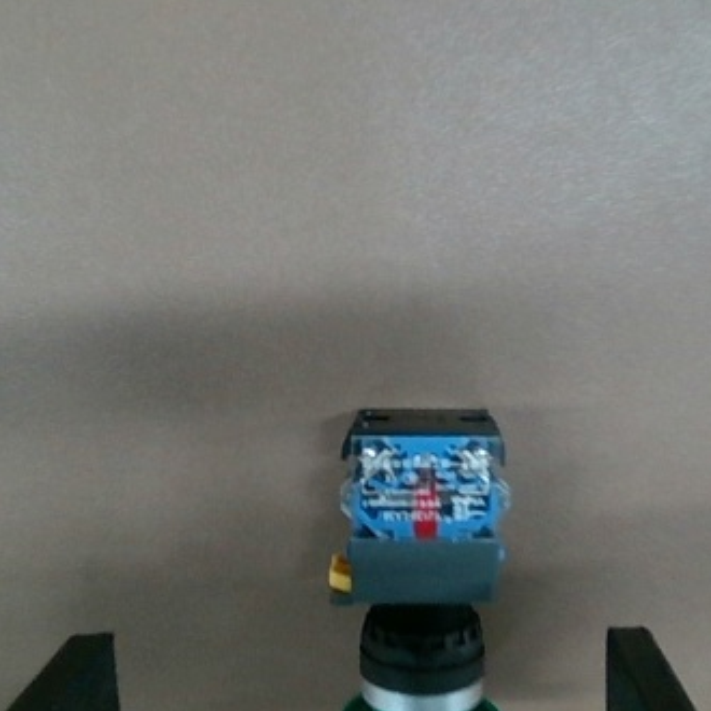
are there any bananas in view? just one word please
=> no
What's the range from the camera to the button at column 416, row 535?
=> About 7.1 inches.
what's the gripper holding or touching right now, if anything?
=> nothing, its jaws are empty
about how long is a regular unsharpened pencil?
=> a regular unsharpened pencil is about 19 centimeters long.
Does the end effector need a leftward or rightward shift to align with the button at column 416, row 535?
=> Right.
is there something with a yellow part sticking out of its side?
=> yes, there is
